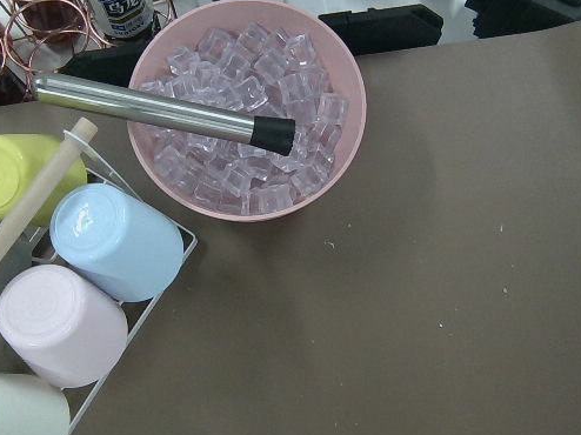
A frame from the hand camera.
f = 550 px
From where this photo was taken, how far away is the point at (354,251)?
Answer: The point at (354,251) sits about 51.9 cm away.
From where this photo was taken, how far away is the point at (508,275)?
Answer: The point at (508,275) sits about 51.6 cm away.
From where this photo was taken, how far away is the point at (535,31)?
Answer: The point at (535,31) sits about 57.9 cm away.
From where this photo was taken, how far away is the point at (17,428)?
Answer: The point at (17,428) sits about 34.4 cm away.
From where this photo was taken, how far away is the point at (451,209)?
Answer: The point at (451,209) sits about 53.1 cm away.
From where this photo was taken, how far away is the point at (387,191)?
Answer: The point at (387,191) sits about 53.4 cm away.
